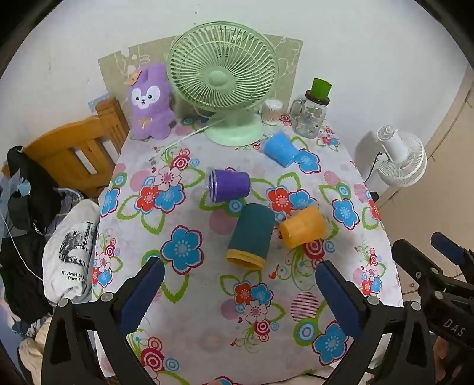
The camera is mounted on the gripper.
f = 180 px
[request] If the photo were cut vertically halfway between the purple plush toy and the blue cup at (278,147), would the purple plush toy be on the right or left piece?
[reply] Left
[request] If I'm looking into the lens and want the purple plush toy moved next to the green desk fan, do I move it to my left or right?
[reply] Left
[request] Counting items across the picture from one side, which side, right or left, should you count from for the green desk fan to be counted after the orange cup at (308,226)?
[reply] Right
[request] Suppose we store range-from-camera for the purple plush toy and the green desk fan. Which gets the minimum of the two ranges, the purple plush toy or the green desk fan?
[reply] The green desk fan
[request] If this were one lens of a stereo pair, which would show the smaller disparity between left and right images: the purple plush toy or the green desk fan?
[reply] The purple plush toy
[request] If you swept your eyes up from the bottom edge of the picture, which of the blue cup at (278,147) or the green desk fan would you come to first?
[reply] The blue cup
